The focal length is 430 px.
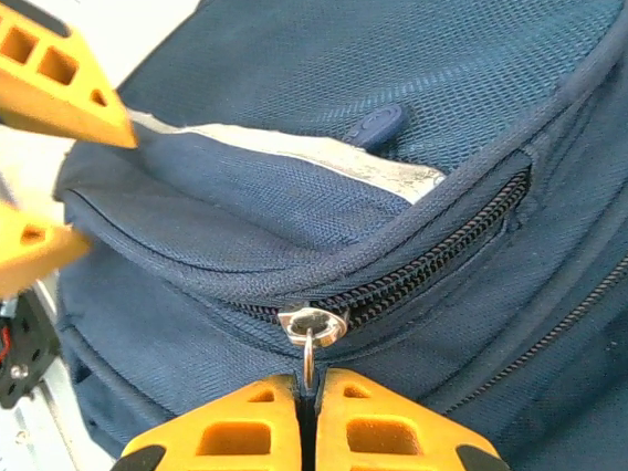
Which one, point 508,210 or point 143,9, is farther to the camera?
point 143,9

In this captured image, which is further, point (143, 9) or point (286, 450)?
point (143, 9)

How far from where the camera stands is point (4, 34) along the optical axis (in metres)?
0.12

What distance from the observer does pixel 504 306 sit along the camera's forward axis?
0.358ft

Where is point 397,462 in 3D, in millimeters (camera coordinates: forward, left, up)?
(59, -11, -31)

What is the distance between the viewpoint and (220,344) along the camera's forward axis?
11.4 cm

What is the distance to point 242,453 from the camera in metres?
0.07

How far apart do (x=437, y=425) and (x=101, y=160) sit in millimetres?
134

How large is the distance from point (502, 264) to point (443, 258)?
24 mm

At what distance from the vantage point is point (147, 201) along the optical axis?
121 mm

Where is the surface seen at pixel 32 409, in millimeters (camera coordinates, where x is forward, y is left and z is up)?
(343, 227, -141)

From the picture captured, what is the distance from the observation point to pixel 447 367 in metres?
0.11

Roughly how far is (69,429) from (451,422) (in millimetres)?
342

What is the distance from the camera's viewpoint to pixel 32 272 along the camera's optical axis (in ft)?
0.40

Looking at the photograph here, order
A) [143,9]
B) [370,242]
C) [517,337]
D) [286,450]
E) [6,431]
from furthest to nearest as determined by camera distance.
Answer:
[143,9]
[6,431]
[517,337]
[370,242]
[286,450]

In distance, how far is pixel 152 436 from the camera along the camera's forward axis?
6.5cm

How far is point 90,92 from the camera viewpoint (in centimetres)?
13.0

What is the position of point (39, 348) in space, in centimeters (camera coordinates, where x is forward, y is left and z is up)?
(34.6, 22.3, -9.2)

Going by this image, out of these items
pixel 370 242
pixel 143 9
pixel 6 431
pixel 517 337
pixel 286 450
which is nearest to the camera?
pixel 286 450

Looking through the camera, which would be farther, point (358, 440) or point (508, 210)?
point (508, 210)

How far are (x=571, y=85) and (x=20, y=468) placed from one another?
42.5 cm

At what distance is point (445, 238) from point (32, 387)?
38.6 centimetres
